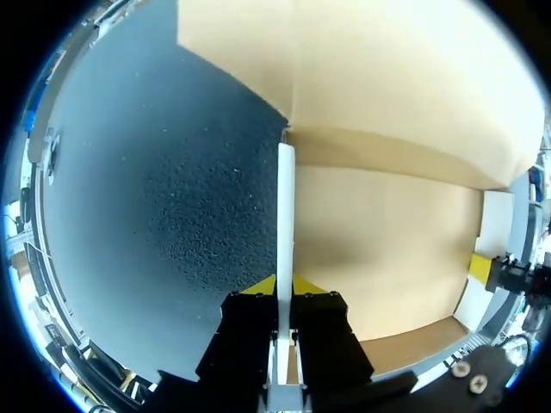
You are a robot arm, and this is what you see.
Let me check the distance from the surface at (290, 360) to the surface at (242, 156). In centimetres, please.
I'd say 16.2 centimetres.
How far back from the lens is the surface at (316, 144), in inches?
It's roughly 3.9 inches from the lens.
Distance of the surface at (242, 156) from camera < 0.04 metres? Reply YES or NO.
NO
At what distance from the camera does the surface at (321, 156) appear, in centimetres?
I'd estimate 9.9 centimetres.
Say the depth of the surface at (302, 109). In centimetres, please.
It's about 9.6 centimetres away.
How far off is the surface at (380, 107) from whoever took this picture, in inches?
It's 3.7 inches away.
